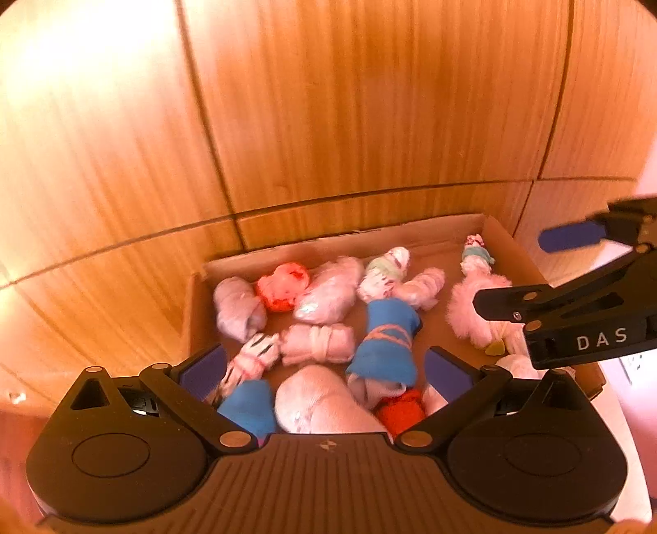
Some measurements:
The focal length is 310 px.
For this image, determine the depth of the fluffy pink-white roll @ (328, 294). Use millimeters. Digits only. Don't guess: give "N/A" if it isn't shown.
238

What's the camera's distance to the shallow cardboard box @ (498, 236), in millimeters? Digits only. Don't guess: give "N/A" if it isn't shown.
264

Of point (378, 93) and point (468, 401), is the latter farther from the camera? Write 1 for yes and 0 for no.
0

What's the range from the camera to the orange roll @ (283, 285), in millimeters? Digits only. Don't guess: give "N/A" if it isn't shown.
250

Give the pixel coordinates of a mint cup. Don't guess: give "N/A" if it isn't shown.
N/A

